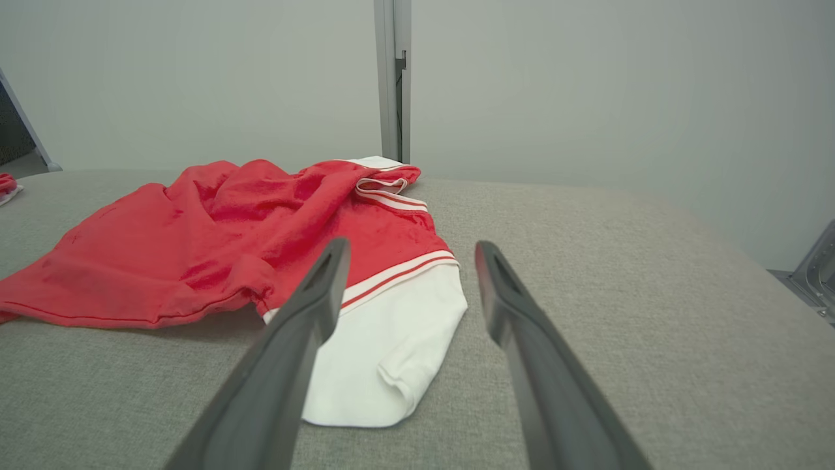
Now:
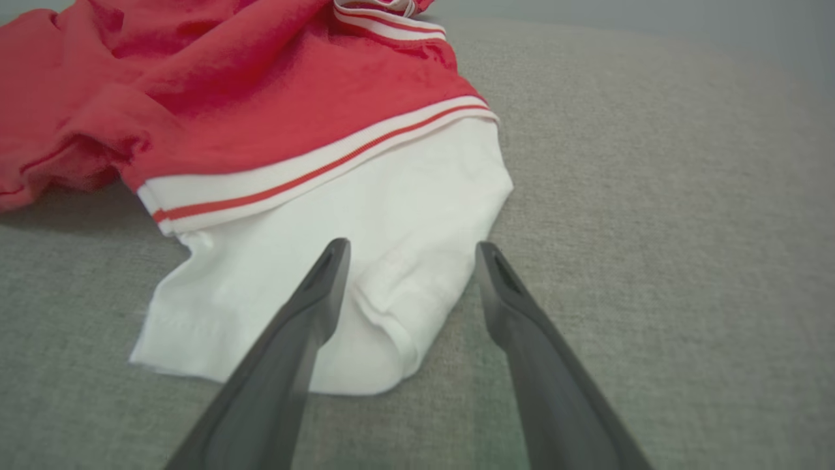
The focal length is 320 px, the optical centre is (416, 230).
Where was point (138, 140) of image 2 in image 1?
[269, 288]
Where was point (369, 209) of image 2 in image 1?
[384, 322]
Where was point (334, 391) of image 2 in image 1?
[366, 425]
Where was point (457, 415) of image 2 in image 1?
[437, 439]
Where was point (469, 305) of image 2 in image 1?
[443, 378]
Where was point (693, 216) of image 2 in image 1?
[580, 320]
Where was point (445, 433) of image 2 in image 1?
[430, 449]
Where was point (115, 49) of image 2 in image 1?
[212, 216]
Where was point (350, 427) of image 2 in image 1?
[378, 448]
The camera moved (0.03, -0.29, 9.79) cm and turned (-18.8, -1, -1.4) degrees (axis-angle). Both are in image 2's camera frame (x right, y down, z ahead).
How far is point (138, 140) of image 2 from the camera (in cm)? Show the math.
In image 1: (269, 288)
Lens distortion: too large to triangulate
Estimated depth: about 9.6 cm
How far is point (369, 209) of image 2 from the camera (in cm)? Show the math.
In image 1: (384, 322)
Lens distortion: small
With the camera's turn undone = (384, 322) rotated by (18.8, 1, 1.4) degrees = (390, 214)
Shift in x = 390 - 369 = 21 px
Pixels from centre = 390 - 416 = -26 px
Depth = (focal length * move right - pixels from centre * move ahead) / shift = (320 * 0.03 - (-26) * 9.79) / 21 = (9.6 - (-254.54)) / 21 = 264.14 / 21 = 12.6 cm
